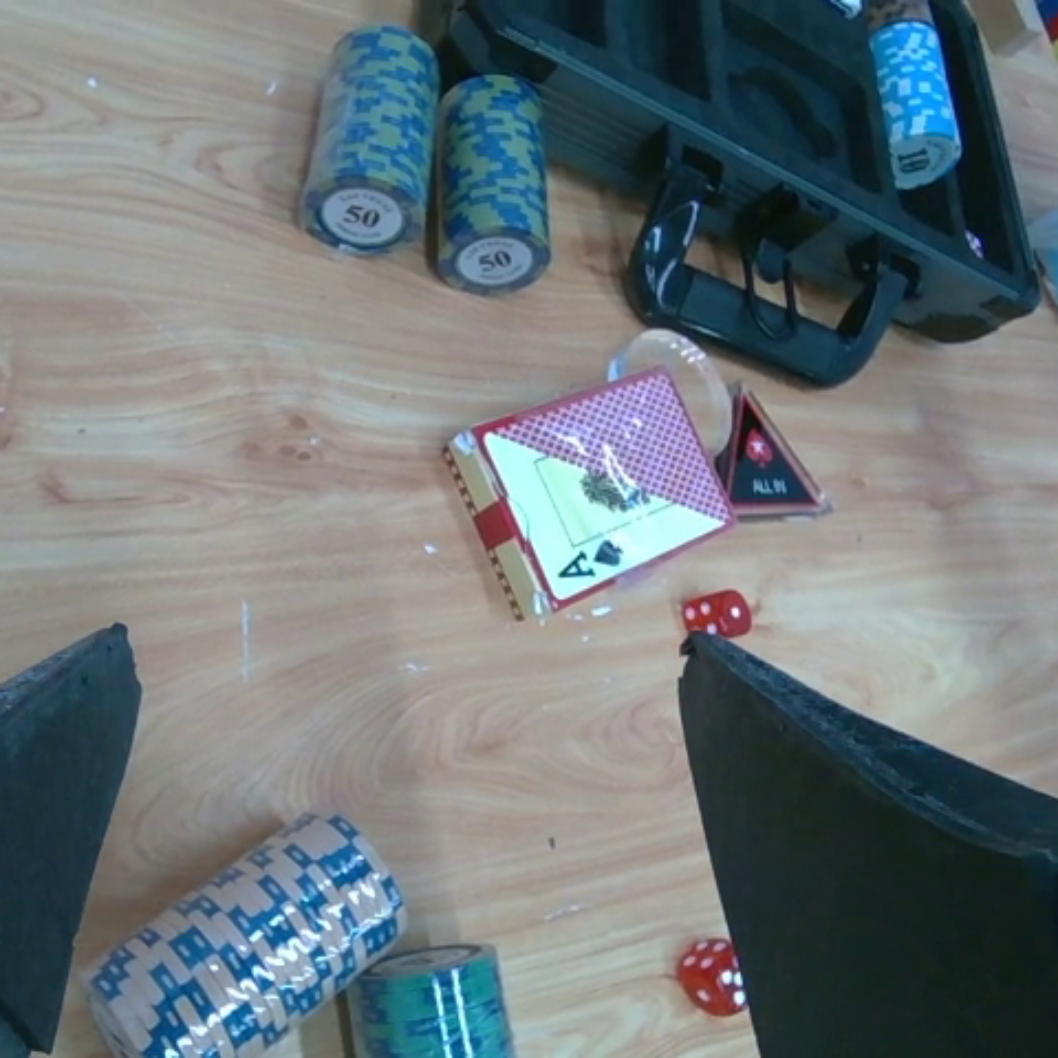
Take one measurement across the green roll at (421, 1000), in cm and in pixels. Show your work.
Physical span ≈ 3.9 cm
Endpoints: (349, 1000), (505, 1000)
Span in the image = 505 − 349 = 156 px
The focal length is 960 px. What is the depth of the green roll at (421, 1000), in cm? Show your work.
Depth = focal length × physical span / span in the image = 960 × 3.9 / 156 = 24.0 cm
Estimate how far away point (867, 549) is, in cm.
42.3
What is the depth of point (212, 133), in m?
0.318
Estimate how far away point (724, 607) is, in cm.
34.4
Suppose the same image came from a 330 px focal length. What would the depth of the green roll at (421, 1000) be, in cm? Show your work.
Depth = focal length × physical span / span in the image = 330 × 3.9 / 156 = 8.2 cm
